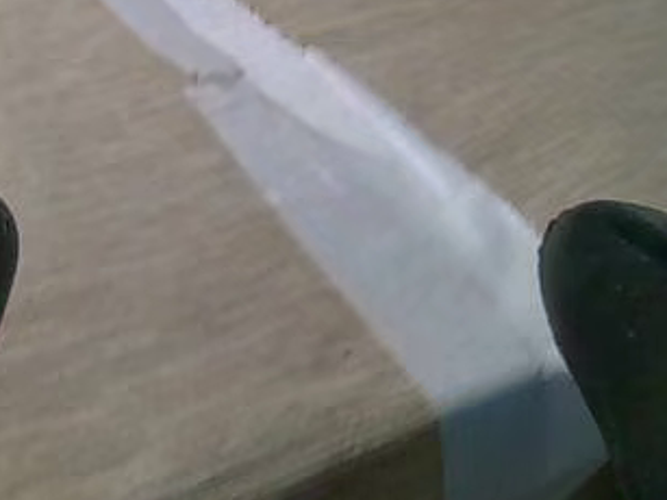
Pick the nearer of the spot at pixel (600, 64) and the spot at pixel (663, 272). Use a full sentence. -> The nearer to the camera, of the spot at pixel (600, 64) and the spot at pixel (663, 272), is the spot at pixel (663, 272).
From the camera, how far is the spot at pixel (61, 446) (cm)? Use a full sentence. -> The range from the camera to the spot at pixel (61, 446) is 15.1 centimeters.
Any idea how far the spot at pixel (61, 446) is from the spot at pixel (655, 394) (cm)? Use a full sentence. -> From the spot at pixel (61, 446) to the spot at pixel (655, 394) it is 10.3 centimeters.
When you look at this picture and think about how far things are from the camera, which would you say is nearer, the spot at pixel (57, 279) or the spot at pixel (655, 394)? Use a full sentence. -> In the depth comparison of the spot at pixel (57, 279) and the spot at pixel (655, 394), the closer one is the spot at pixel (655, 394).
